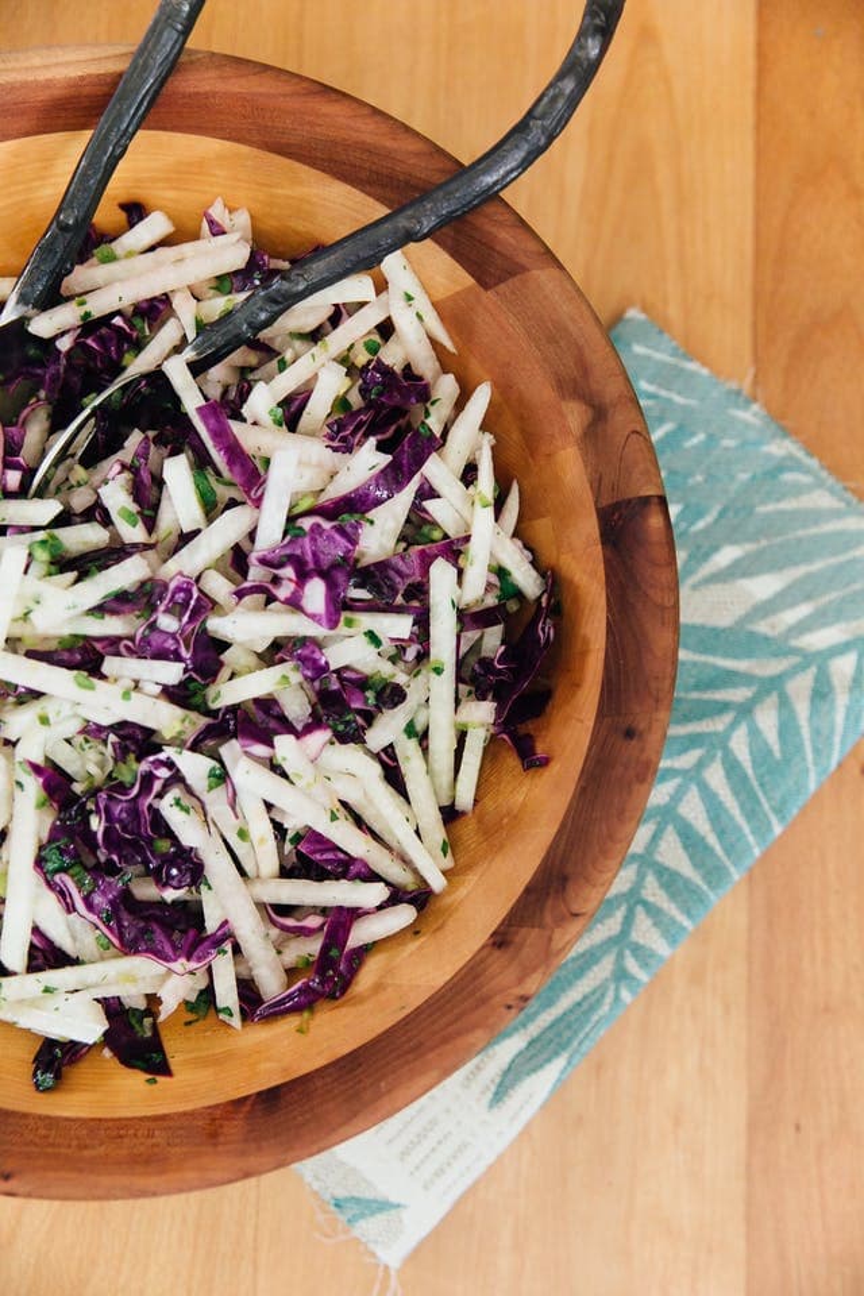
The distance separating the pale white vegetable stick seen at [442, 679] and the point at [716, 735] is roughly 13.8 cm.
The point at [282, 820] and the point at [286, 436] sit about 9.7 cm from each other.
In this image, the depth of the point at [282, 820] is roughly 46.4 cm.
